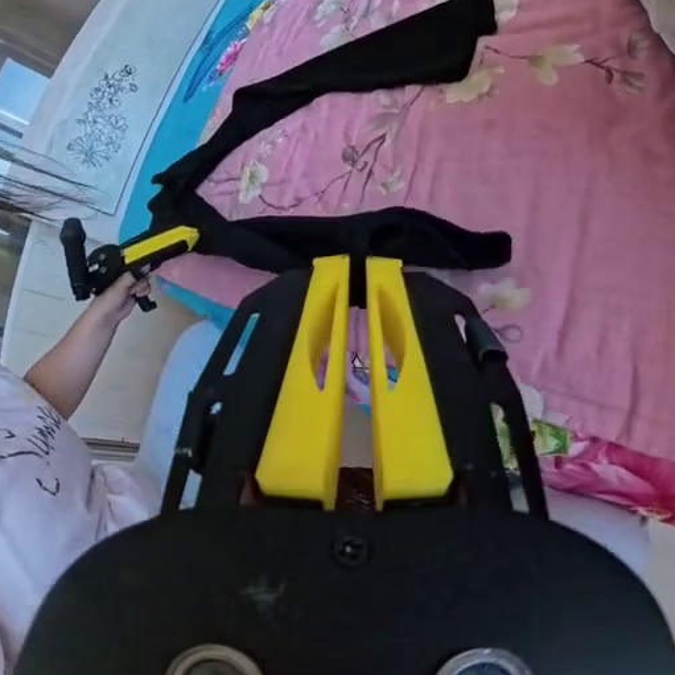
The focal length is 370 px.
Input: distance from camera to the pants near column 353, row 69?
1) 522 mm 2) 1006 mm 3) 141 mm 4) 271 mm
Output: 1
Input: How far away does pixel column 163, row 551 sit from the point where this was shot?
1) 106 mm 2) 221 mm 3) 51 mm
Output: 3
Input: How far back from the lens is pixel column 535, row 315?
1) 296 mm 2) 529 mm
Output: 1
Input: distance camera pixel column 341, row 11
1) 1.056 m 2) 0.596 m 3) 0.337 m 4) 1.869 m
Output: 2
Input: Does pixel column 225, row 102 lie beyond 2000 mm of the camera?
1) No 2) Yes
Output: 1
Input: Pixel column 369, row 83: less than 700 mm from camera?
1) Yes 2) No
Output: 1
